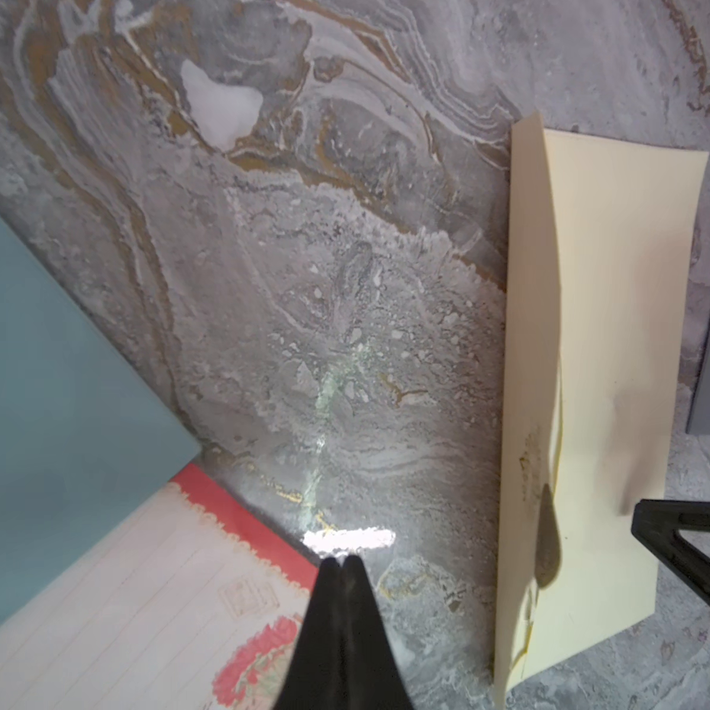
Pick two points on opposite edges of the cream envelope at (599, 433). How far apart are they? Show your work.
True span ≈ 22.4 cm
Opposite edges: (592, 644), (610, 139)
Span in pixels = √((610 - 592)² + (644 - 139)²) = 505 px
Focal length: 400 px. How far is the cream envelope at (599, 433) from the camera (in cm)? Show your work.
Distance = focal length × true span / span in pixels = 400 × 22.4 / 505 = 17.7 cm
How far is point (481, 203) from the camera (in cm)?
14.2
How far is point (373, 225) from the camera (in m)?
0.128
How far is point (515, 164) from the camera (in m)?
0.143
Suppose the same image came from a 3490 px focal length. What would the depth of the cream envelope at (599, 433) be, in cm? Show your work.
Distance = focal length × true span / span in pixels = 3490 × 22.4 / 505 = 154.8 cm
